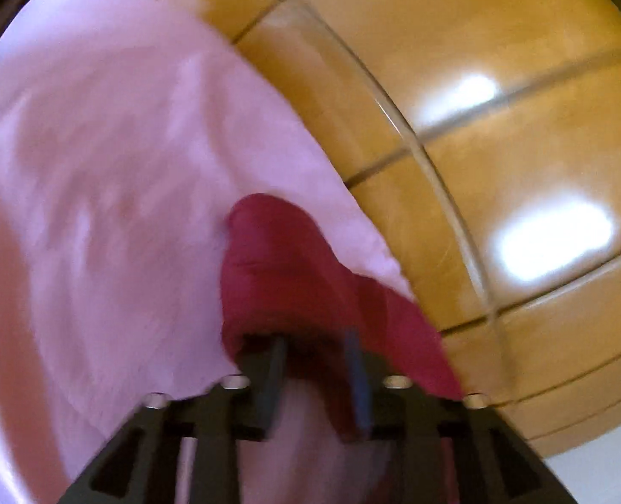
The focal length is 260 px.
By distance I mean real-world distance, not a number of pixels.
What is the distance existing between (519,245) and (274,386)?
0.480 meters

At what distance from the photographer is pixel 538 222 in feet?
1.059

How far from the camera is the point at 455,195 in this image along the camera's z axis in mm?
373

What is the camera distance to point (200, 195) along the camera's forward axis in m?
0.165

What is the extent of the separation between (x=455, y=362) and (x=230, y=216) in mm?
617

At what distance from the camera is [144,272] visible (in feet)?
0.384

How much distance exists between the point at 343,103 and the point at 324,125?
0.165ft

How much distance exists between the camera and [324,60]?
13.44 inches

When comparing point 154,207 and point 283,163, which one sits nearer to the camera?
point 154,207

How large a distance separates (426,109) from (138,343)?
43.1cm

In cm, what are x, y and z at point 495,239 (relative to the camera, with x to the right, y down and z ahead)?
(32.1, -2.6, 37.6)

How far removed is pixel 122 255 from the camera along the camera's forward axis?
11.0cm

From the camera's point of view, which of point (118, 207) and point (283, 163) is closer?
point (118, 207)

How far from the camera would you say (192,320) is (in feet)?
0.423

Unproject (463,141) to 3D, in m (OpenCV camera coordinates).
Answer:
(0.232, -0.174, 0.328)

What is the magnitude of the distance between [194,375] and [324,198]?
230 mm

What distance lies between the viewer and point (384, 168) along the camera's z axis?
40.1 centimetres

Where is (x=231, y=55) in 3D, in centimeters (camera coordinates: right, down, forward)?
(-10.4, -25.4, 25.7)

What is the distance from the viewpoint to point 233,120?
0.220 meters

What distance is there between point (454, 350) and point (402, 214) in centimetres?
35.7

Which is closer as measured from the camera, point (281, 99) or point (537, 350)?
point (281, 99)

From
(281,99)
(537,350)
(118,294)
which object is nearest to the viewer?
(118,294)

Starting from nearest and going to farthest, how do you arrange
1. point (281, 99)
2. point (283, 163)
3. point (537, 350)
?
point (283, 163)
point (281, 99)
point (537, 350)
